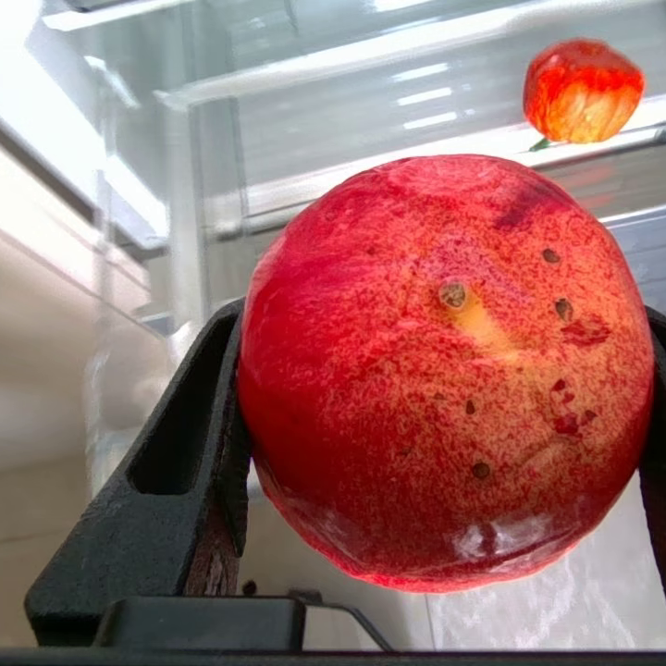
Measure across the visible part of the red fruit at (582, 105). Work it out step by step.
Actual span ≈ 7.2 cm
Opposite edges: (579, 142), (588, 40)
Apparent span = √((588 − 579)² + (142 − 40)²) = 102 px
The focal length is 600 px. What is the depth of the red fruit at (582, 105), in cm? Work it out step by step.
Depth = focal length × actual span / apparent span = 600 × 7.2 / 102 = 42.4 cm
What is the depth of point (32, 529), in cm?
126.0
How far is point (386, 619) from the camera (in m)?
1.031
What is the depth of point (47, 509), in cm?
128.7
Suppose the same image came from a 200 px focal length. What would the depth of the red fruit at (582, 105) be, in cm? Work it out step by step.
Depth = focal length × actual span / apparent span = 200 × 7.2 / 102 = 14.1 cm
